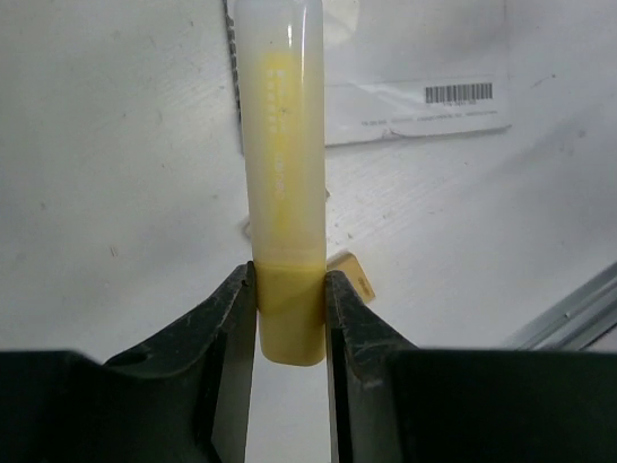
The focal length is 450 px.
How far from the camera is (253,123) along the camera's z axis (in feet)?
0.41

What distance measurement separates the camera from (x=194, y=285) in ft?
0.89

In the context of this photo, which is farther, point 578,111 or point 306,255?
point 578,111

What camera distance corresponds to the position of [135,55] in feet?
0.80

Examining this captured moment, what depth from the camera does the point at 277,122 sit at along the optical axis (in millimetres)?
122

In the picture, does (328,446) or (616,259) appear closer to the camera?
(328,446)

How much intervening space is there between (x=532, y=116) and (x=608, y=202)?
0.10 m

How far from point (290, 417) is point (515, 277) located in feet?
0.62

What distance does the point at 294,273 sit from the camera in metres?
0.14

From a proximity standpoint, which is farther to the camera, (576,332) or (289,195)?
(576,332)

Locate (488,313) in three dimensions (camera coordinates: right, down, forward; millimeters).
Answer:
(132, 60, 325)

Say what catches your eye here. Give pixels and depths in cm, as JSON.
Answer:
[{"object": "yellow marker", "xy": [281, 180], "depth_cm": 12.9}]

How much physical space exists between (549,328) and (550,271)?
0.151 feet

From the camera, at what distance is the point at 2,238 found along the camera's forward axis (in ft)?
0.80

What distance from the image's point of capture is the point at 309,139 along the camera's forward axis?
0.416 feet

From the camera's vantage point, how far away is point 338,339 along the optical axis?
0.291 ft

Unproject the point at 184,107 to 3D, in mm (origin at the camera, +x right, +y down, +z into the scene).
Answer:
(-71, -71, 254)

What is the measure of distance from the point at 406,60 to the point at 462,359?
0.28 meters
